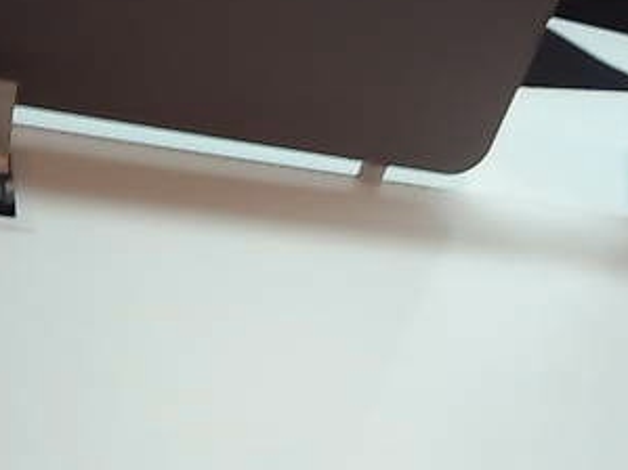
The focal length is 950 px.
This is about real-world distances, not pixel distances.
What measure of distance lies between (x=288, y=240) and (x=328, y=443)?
0.23m

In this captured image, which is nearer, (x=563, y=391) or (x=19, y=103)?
(x=563, y=391)

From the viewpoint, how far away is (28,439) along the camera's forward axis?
1.551 ft

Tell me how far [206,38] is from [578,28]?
3.435ft

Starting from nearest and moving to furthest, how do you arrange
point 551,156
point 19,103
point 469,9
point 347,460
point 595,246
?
point 347,460, point 19,103, point 469,9, point 595,246, point 551,156

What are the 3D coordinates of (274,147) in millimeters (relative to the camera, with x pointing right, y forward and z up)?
(-36, 874, 78)

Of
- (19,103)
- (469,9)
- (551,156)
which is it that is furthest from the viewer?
(551,156)

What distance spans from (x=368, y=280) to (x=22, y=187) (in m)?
0.26

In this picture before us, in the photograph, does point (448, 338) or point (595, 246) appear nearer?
point (448, 338)

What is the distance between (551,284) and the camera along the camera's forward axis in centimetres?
79.8

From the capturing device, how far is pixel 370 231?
0.79m

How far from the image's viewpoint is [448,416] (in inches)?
23.41

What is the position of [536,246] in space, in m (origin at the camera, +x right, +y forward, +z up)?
(0.198, 0.856, -0.011)

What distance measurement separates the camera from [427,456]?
555 mm

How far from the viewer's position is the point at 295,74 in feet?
2.55

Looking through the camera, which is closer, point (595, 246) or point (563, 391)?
point (563, 391)

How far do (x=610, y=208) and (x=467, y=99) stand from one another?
0.792 feet

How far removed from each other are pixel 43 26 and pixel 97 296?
21.9 cm

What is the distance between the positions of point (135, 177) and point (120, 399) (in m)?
0.27

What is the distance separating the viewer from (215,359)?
57.5cm

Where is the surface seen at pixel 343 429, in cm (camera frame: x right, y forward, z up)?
(1.7, 55.3, -11.4)

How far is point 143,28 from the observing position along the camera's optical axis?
719 mm

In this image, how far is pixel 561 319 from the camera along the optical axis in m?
0.75
